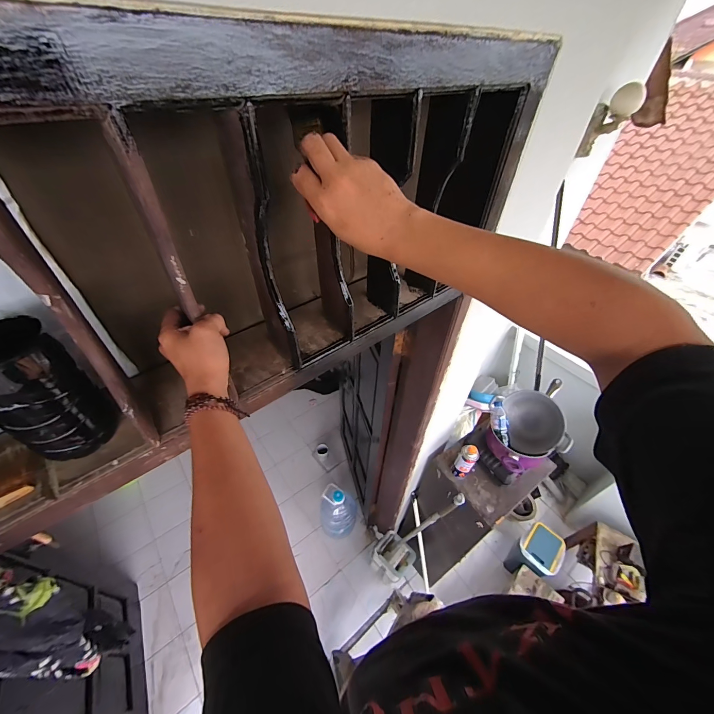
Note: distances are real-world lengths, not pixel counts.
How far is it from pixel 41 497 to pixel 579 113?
200.2 centimetres

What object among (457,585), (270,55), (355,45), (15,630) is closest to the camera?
(270,55)

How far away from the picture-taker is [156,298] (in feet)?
1.449

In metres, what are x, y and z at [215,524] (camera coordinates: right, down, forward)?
(-0.122, 0.145, 0.273)

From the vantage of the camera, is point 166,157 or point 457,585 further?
point 457,585

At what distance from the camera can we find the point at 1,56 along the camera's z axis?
0.586ft

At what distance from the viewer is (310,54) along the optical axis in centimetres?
27.3

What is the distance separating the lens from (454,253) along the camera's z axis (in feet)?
0.898

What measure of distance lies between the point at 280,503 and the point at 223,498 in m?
2.112

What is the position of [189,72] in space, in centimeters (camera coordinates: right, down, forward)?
(-12.3, -20.8, 23.0)

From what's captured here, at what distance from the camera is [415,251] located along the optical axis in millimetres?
287

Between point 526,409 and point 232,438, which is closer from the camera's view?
point 232,438

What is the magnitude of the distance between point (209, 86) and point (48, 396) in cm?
33.4

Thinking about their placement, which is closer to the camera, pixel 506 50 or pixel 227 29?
pixel 227 29

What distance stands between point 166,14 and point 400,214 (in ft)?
0.679

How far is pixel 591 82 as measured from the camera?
4.163 feet

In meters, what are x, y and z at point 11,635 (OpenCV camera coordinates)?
(-0.392, 0.316, 0.357)

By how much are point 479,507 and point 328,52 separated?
4.581 ft

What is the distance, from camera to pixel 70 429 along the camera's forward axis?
347mm

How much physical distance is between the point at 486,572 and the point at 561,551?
489 millimetres

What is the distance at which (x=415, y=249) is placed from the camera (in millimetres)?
286

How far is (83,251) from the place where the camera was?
35.8 cm

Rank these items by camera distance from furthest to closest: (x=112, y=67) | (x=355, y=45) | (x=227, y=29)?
1. (x=355, y=45)
2. (x=227, y=29)
3. (x=112, y=67)
